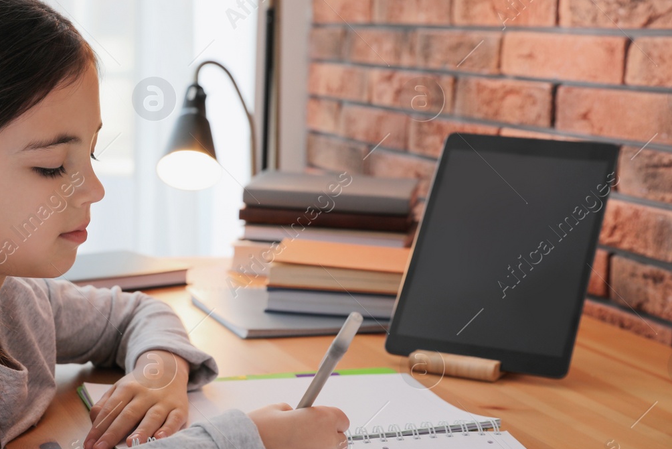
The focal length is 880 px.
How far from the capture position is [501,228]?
44.3 inches

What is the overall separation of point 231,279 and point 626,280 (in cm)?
61

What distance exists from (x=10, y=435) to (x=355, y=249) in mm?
632

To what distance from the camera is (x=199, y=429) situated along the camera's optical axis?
0.73 m

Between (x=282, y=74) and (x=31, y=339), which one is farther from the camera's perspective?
(x=282, y=74)

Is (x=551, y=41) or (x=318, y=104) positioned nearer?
(x=551, y=41)

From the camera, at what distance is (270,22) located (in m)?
1.83

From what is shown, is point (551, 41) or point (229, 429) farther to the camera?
point (551, 41)

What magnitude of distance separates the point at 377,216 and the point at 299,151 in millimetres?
816

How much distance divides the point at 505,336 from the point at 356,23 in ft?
3.53

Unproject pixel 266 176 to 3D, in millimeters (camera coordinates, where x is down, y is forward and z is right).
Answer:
(-85, 1570, -124)

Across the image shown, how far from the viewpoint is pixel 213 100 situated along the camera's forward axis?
208 cm

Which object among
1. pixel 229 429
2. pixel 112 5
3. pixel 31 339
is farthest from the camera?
pixel 112 5

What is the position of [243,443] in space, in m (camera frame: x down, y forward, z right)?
(0.18, 0.71, -0.07)

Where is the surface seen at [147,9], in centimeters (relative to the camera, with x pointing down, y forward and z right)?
(-48, 194, -42)

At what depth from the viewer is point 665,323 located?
1.24 metres

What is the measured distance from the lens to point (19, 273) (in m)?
0.86

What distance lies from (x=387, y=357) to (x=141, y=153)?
3.47 feet

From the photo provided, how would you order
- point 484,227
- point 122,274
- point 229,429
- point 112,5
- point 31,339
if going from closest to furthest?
point 229,429 → point 31,339 → point 484,227 → point 122,274 → point 112,5

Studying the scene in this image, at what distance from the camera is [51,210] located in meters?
0.82

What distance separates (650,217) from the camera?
1.25m

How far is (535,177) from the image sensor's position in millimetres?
1140

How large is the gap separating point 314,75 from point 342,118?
0.16m
